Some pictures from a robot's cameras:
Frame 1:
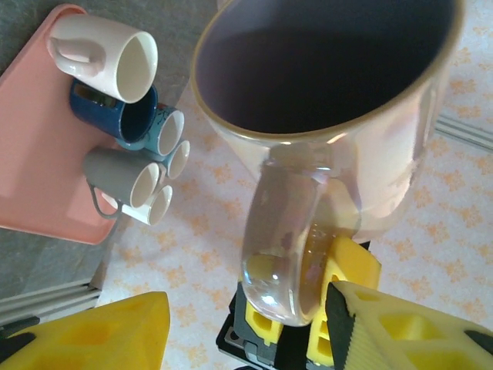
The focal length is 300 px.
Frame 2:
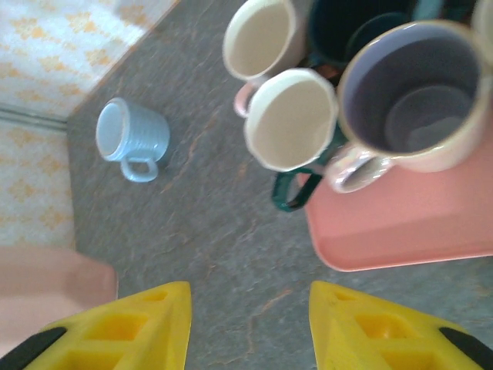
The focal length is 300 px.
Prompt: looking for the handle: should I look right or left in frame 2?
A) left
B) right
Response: B)

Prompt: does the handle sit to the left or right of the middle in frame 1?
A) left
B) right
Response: A)

